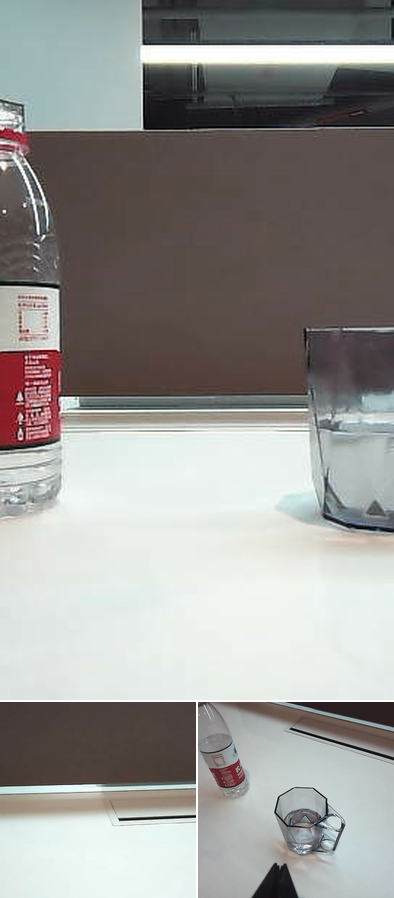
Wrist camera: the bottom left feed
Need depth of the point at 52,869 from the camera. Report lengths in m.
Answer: Roughly 0.407 metres.
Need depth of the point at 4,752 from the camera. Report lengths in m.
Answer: Roughly 0.589 metres.
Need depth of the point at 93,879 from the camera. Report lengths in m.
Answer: Roughly 0.390 metres.
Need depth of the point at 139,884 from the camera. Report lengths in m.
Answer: Roughly 0.382 metres.
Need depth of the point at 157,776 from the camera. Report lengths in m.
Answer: Roughly 0.663 metres.
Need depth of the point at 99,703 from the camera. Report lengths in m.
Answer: Roughly 0.569 metres.
